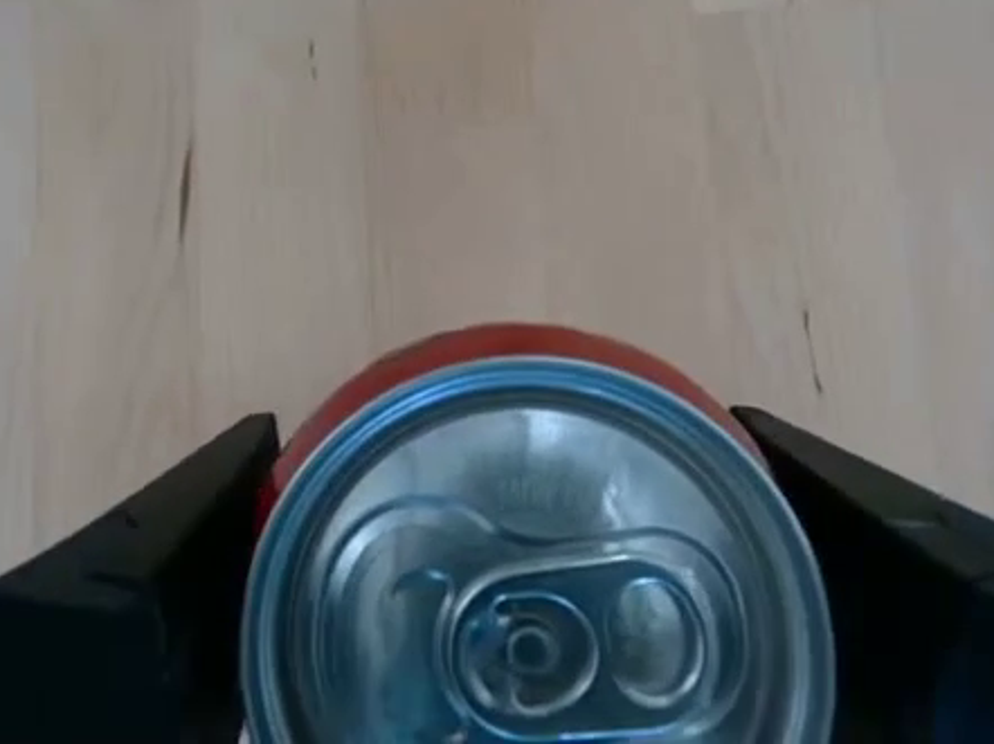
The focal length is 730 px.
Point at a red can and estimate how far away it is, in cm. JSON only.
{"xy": [534, 576], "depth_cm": 7.5}
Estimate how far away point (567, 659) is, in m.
0.07
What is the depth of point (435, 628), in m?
0.07
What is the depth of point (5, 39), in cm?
21.1
